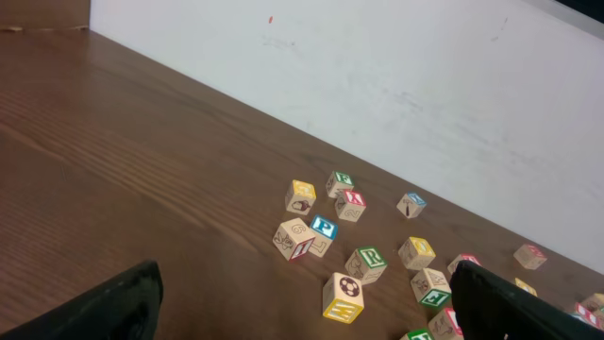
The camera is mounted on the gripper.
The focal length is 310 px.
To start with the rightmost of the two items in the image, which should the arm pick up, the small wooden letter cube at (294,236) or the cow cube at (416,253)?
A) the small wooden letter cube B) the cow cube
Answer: B
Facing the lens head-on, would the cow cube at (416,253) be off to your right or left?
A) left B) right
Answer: A
